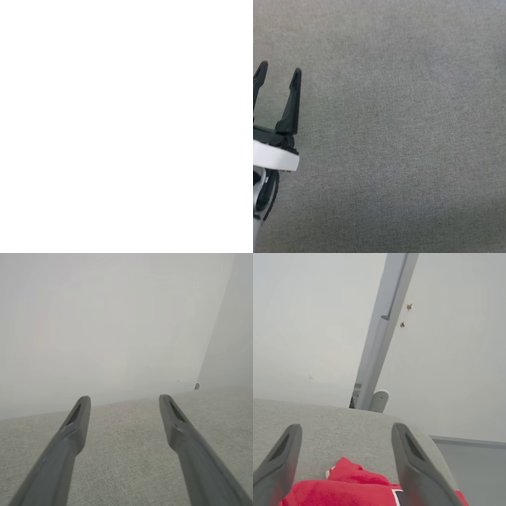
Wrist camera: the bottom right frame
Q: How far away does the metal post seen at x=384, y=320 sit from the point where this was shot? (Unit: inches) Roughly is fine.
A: Approximately 19 in.
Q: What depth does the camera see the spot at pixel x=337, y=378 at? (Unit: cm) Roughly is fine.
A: Approximately 50 cm.
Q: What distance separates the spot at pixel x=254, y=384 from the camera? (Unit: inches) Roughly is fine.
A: Approximately 17 in.
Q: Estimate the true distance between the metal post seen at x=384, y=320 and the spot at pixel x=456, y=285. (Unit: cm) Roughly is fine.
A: Approximately 16 cm.
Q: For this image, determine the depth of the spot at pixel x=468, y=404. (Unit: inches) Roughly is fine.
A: Approximately 28 in.
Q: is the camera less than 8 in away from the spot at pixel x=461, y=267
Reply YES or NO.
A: NO.
